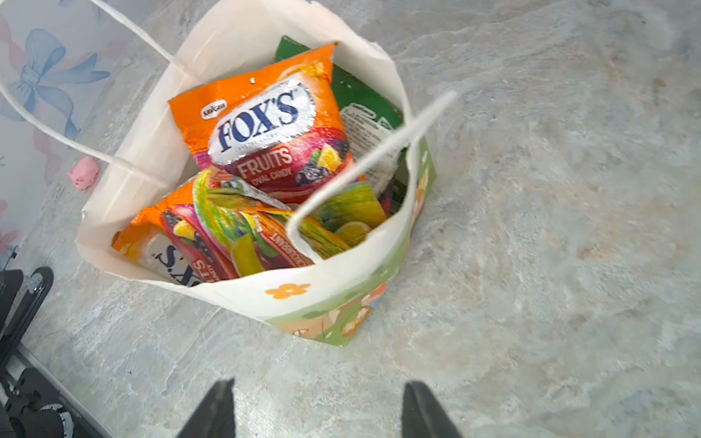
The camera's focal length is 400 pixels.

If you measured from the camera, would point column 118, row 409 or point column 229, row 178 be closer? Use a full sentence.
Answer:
Between point column 118, row 409 and point column 229, row 178, the one more in the foreground is point column 229, row 178.
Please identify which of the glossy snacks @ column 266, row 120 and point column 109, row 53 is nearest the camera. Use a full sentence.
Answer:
Looking at the glossy snacks @ column 266, row 120 and point column 109, row 53, what sits nearer the lens is the glossy snacks @ column 266, row 120.
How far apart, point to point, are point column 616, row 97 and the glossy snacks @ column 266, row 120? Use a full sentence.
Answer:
Going straight from point column 616, row 97 to the glossy snacks @ column 266, row 120 covers 383 mm.
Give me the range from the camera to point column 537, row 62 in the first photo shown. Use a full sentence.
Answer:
The distance from the camera to point column 537, row 62 in the first photo shown is 463 mm.
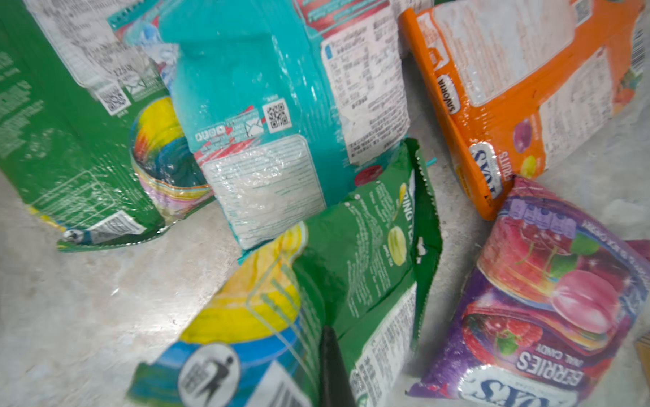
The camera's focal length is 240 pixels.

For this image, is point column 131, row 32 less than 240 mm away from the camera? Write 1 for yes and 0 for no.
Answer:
1
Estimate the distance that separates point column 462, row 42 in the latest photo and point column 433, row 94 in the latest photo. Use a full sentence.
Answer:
The distance separating point column 462, row 42 in the latest photo and point column 433, row 94 in the latest photo is roughly 26 mm.
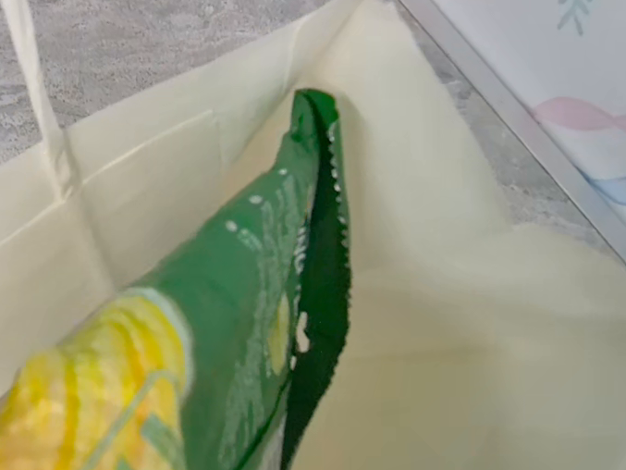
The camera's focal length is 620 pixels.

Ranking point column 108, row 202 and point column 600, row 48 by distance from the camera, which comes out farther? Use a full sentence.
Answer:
Between point column 108, row 202 and point column 600, row 48, the greater distance from the camera belongs to point column 600, row 48.
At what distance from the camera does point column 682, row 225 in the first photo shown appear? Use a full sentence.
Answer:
Point column 682, row 225 in the first photo shown lies at roughly 402 mm from the camera.
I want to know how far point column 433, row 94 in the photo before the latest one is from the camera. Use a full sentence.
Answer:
Point column 433, row 94 in the photo before the latest one is at a depth of 151 mm.
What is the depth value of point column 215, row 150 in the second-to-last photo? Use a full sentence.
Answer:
Point column 215, row 150 in the second-to-last photo has a depth from the camera of 119 mm.
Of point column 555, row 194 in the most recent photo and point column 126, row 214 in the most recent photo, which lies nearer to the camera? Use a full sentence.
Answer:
Between point column 555, row 194 in the most recent photo and point column 126, row 214 in the most recent photo, the one more in the foreground is point column 126, row 214 in the most recent photo.
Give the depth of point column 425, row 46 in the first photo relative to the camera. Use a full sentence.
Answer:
Relative to the camera, point column 425, row 46 in the first photo sits at a depth of 501 mm.
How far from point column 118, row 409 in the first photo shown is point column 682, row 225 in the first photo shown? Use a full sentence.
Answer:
Between point column 682, row 225 in the first photo shown and point column 118, row 409 in the first photo shown, the distance is 651 mm.
